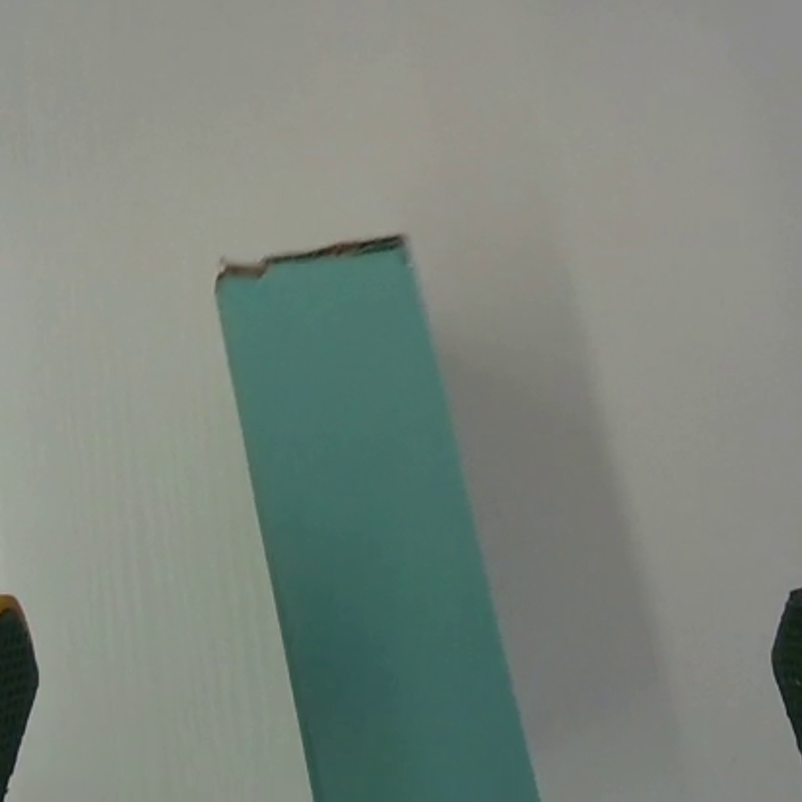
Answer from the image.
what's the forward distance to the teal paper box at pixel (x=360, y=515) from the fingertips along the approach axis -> 44 mm.
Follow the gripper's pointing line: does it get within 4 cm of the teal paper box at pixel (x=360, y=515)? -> Yes.
